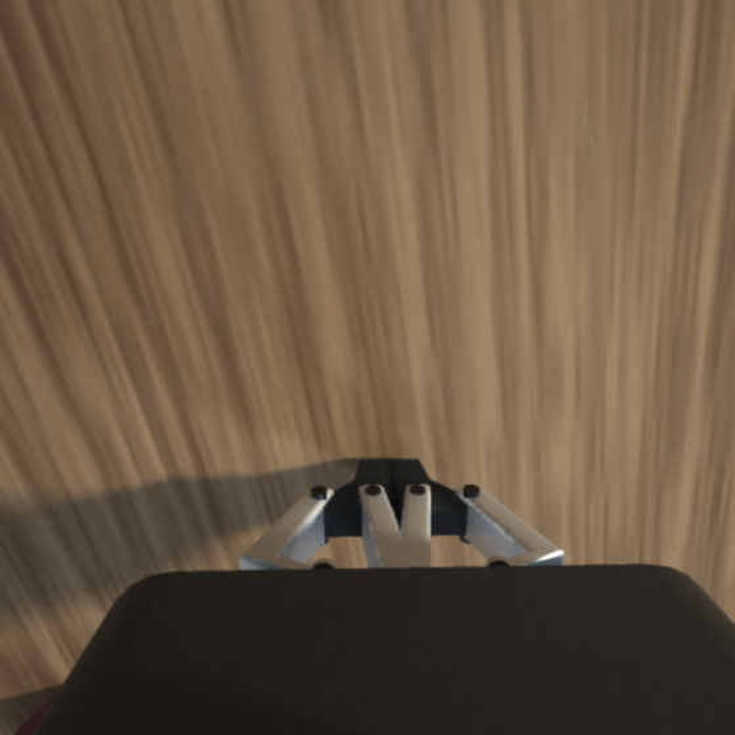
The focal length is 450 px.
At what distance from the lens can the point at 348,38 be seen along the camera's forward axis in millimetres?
111

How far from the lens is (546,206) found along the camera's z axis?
4.97 inches

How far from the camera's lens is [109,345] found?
5.28 inches

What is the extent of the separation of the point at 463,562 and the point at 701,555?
91mm

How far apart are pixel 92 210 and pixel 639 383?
170mm

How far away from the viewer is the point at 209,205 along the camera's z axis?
0.401 ft

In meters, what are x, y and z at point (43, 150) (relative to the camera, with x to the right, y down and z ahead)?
(-0.083, -0.056, 0.116)

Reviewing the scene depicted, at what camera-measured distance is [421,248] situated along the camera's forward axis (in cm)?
12.9

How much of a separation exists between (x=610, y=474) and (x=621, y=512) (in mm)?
18

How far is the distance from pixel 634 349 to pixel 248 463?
12.9cm

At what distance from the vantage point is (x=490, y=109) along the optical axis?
11.7 cm

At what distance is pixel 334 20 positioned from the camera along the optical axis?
10.9cm

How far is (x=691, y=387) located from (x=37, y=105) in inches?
8.02

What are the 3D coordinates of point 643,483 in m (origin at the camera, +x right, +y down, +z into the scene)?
(0.097, 0.041, 0.159)

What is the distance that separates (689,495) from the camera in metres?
0.162

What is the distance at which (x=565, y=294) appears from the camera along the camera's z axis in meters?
0.135

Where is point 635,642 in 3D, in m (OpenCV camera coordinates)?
(0.040, 0.041, 0.068)

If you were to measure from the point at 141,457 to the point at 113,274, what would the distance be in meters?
0.059
